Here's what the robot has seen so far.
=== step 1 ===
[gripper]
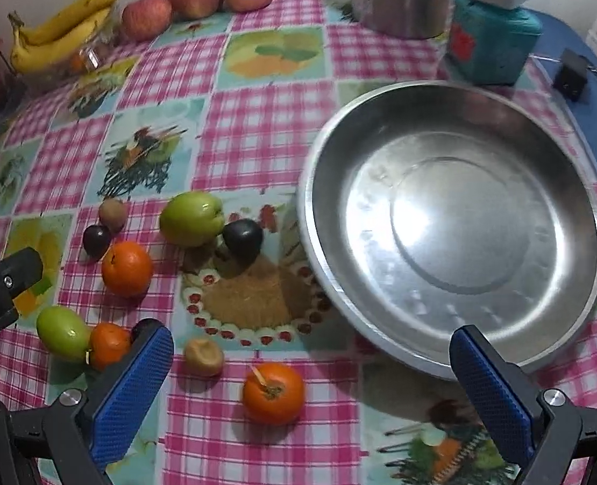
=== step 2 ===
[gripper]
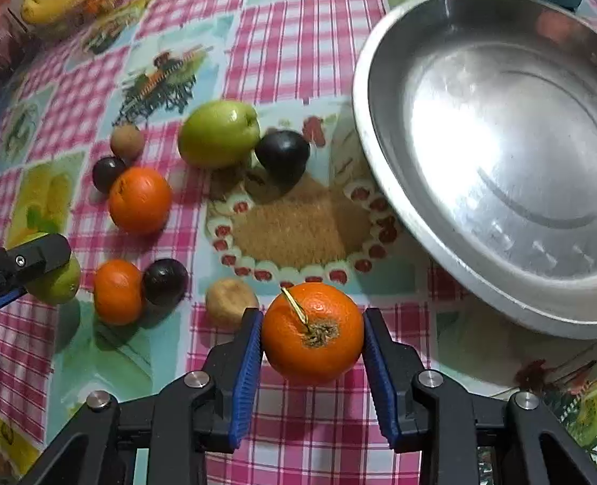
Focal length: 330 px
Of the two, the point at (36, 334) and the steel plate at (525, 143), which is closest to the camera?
the steel plate at (525, 143)
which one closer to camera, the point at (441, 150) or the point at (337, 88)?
the point at (441, 150)
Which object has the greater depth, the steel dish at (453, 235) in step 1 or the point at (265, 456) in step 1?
the steel dish at (453, 235) in step 1
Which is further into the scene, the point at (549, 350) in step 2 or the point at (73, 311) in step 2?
the point at (73, 311) in step 2
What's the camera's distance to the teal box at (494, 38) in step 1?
21.9 centimetres
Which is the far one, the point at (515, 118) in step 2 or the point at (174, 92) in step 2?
the point at (174, 92) in step 2
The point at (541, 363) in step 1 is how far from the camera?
14.3 centimetres
